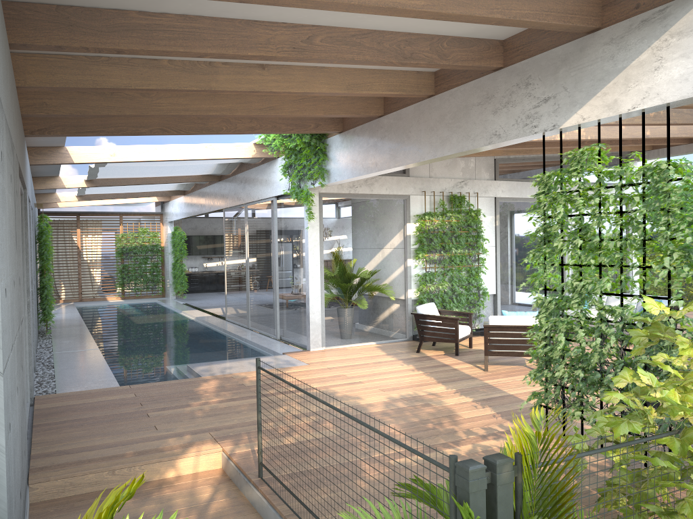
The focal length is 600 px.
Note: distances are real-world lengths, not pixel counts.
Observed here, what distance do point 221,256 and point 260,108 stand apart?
18338 mm

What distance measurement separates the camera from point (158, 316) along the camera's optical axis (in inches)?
644

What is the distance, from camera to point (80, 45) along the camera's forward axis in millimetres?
4048

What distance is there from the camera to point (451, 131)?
640 cm

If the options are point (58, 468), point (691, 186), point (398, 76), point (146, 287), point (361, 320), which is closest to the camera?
point (691, 186)

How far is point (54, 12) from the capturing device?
398 cm

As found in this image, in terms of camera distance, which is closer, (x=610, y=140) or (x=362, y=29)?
(x=362, y=29)

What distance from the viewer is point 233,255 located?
14025mm

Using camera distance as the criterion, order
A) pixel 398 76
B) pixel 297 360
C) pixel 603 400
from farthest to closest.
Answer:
pixel 297 360 > pixel 398 76 > pixel 603 400

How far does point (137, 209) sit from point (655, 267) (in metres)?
20.0

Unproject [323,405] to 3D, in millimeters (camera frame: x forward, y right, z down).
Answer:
(6600, -257, 1604)

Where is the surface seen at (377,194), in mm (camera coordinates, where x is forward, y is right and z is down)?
(10580, 543, -1151)

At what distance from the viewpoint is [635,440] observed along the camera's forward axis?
8.81 ft

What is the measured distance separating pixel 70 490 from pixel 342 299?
6.12 meters

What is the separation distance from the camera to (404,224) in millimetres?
10884

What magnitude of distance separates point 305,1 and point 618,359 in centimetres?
351

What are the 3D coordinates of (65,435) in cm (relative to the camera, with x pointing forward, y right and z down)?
(568, -265, 167)

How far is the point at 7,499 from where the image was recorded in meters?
2.47

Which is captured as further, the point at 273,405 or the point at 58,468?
the point at 273,405

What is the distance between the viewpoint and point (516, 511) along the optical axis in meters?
2.38

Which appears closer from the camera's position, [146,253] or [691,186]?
[691,186]

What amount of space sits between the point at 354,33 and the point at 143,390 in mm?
4983

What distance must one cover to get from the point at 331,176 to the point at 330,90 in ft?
9.91
